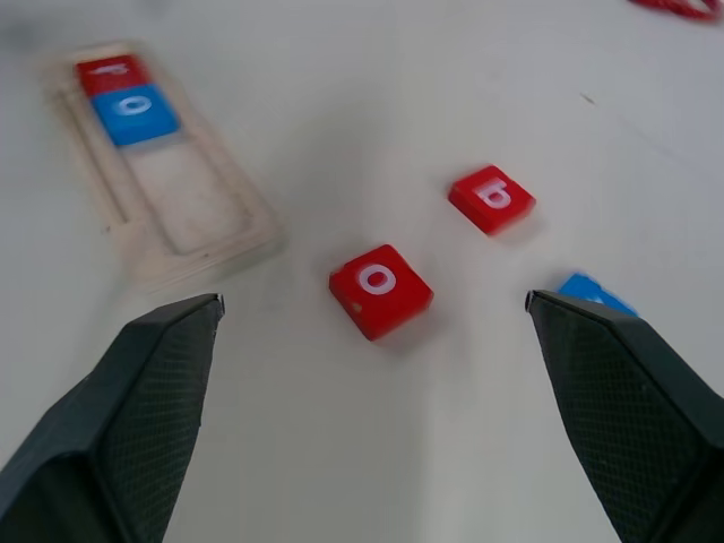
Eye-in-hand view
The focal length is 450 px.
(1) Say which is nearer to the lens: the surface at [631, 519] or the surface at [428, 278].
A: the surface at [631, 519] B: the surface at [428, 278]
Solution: A
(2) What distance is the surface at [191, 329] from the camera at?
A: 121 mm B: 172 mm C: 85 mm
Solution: C
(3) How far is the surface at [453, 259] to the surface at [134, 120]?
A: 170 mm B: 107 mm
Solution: A
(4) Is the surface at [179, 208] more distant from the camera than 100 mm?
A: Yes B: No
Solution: A
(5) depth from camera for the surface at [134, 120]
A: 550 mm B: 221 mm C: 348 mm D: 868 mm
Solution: B
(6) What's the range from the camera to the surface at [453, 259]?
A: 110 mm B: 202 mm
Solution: B
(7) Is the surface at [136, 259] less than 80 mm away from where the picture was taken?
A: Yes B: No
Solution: B
